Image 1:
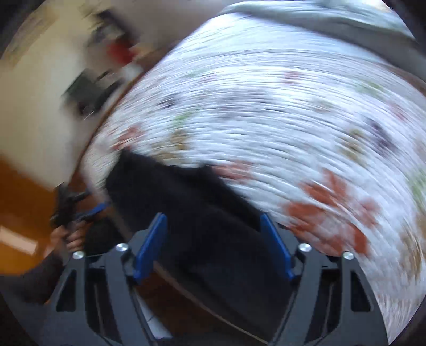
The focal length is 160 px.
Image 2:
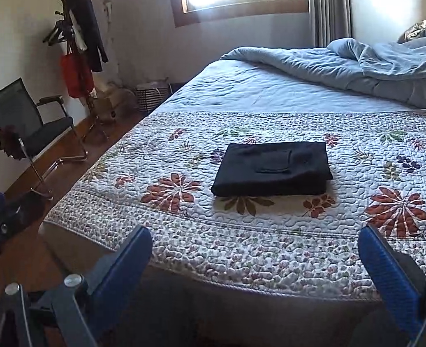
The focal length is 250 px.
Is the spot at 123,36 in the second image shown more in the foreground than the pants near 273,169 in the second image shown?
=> no
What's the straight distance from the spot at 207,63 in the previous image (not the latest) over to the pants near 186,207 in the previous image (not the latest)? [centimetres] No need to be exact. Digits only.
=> 62
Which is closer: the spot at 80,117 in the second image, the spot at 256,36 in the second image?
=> spot at 256,36 in the second image
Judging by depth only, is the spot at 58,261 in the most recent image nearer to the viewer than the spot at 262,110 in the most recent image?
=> yes
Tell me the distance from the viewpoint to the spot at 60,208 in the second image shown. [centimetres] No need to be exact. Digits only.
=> 78
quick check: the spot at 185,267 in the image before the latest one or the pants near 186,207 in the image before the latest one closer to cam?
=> spot at 185,267 in the image before the latest one
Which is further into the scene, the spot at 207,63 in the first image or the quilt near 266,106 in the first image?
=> spot at 207,63 in the first image
